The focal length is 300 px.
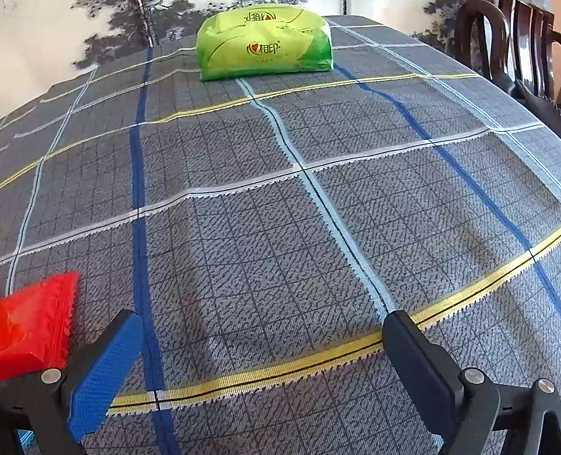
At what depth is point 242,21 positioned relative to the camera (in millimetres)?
249

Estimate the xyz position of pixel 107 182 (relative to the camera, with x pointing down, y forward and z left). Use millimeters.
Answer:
(-33, 187, 124)

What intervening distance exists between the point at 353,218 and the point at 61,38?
68.4cm

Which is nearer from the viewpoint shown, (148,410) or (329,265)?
(148,410)

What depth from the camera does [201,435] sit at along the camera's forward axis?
9.2cm

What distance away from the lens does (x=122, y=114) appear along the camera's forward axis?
0.25m

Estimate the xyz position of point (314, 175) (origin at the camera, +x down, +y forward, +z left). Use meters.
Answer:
(-0.031, 0.177, -0.021)

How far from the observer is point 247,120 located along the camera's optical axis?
21.8 centimetres

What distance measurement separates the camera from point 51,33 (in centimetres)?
38.5

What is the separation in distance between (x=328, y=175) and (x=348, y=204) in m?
0.03

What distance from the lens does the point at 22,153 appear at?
0.24 metres

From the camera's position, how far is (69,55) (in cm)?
44.4

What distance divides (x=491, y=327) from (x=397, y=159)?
122 mm

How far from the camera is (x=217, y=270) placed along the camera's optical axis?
0.14 metres

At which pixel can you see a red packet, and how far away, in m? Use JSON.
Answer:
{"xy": [18, 330], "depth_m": 0.099}

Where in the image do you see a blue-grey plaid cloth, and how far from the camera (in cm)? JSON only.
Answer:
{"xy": [308, 214], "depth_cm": 15.8}

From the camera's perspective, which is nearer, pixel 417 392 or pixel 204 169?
pixel 417 392

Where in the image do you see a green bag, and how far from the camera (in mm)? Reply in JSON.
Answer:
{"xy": [265, 42], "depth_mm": 246}

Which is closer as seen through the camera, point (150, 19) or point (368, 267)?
point (368, 267)

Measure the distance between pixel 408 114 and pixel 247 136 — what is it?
135 mm
